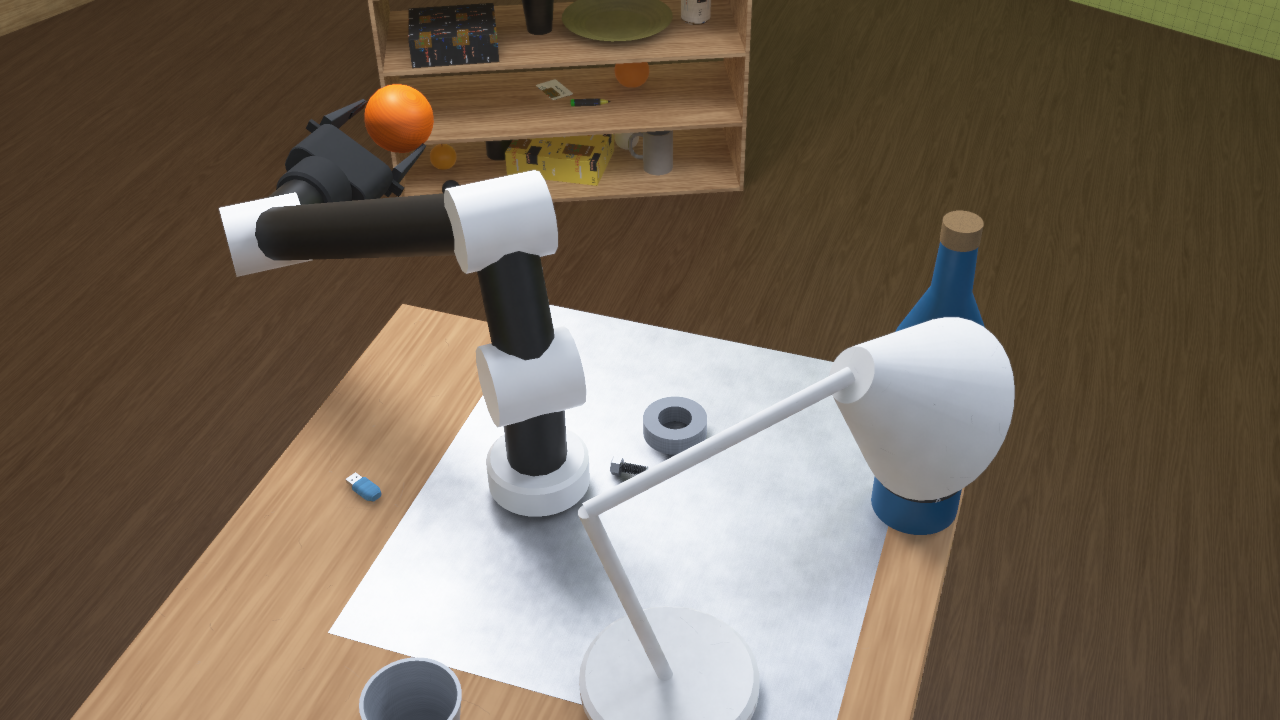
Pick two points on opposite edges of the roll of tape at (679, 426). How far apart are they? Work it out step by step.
Real size ≈ 5.9 cm
Opposite edges: (643, 426), (706, 426)
Size in the image = 706 − 643 = 63 px
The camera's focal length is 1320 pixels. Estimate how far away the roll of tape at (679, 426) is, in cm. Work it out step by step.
Distance = focal length × real size / size in the image = 1320 × 5.9 / 63 = 123.6 cm
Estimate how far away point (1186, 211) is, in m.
2.984
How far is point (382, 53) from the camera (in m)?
2.809
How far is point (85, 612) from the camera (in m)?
2.128
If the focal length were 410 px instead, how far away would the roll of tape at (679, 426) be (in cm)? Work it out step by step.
Distance = focal length × real size / size in the image = 410 × 5.9 / 63 = 38.4 cm
